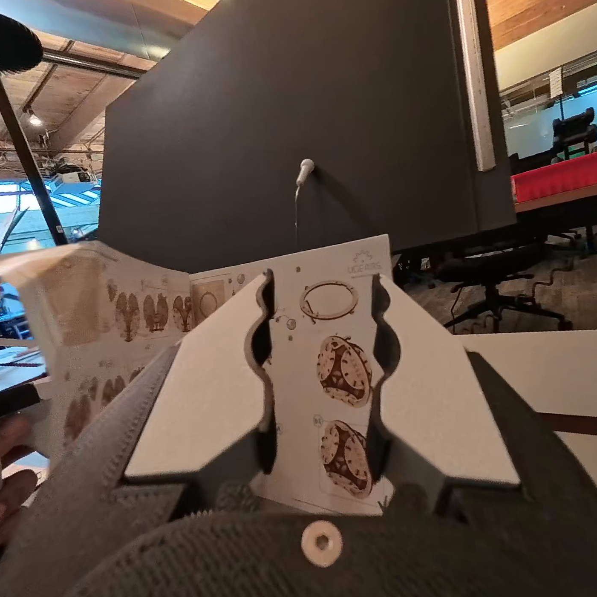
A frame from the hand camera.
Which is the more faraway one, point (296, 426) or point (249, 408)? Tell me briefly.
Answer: Point (296, 426), I'd say.
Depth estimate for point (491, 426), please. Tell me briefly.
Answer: About 6.8 centimetres.
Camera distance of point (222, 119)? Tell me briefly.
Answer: 33.1 centimetres.
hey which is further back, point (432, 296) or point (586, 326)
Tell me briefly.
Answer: Point (432, 296) is the more distant one.
